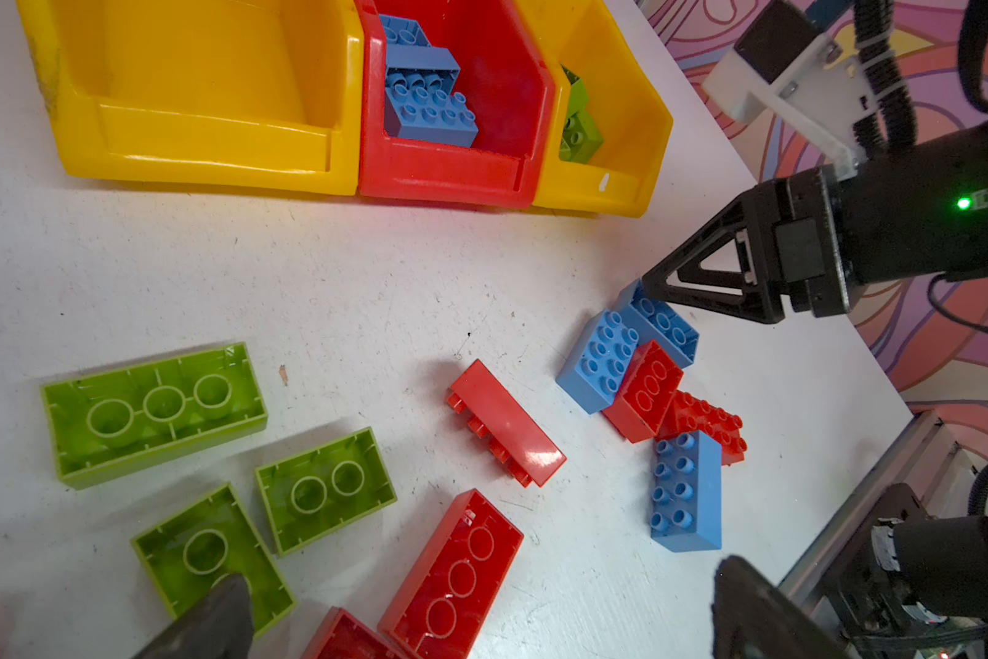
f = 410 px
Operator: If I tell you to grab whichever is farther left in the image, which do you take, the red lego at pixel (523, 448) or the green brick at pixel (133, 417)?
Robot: the green brick
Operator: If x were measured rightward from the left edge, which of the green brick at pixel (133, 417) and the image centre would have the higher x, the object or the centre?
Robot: the centre
